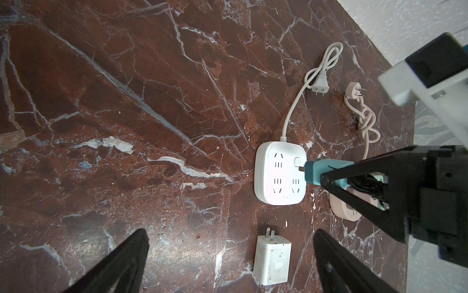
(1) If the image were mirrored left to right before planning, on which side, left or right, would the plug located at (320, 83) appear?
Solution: left
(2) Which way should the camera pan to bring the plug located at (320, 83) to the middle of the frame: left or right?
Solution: right
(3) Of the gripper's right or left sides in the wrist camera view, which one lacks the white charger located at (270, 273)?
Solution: left
